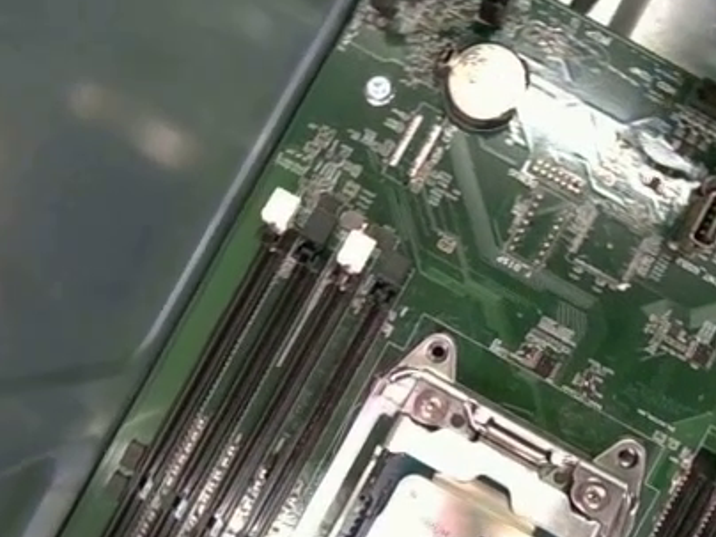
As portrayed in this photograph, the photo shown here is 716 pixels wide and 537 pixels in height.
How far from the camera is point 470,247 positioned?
0.18 m

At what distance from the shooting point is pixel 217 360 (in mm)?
182

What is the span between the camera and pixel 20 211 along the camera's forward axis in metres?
0.10

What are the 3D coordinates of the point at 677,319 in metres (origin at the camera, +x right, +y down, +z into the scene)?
(0.083, 0.013, 0.176)

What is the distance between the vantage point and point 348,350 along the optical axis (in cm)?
18.0

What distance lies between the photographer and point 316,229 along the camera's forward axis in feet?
0.55

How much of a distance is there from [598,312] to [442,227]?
0.151 feet

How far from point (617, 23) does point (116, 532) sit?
194mm

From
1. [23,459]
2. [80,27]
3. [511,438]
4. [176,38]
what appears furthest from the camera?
[511,438]

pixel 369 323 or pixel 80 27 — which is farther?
pixel 369 323

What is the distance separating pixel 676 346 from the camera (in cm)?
17.5

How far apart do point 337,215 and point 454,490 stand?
0.249 ft

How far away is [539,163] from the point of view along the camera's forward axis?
0.594 ft

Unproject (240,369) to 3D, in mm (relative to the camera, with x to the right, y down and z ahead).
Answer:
(-30, 26, 182)

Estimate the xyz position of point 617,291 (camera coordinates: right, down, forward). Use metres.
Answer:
(0.067, 0.006, 0.177)

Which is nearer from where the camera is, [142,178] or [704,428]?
[142,178]

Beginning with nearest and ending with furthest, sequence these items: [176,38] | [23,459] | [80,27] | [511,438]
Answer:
[80,27]
[176,38]
[23,459]
[511,438]

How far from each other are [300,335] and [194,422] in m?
0.04

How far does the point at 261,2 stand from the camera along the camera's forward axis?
0.467 ft

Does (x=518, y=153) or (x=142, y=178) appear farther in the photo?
(x=518, y=153)

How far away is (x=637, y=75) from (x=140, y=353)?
14.6cm

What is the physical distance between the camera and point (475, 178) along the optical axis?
0.18 meters
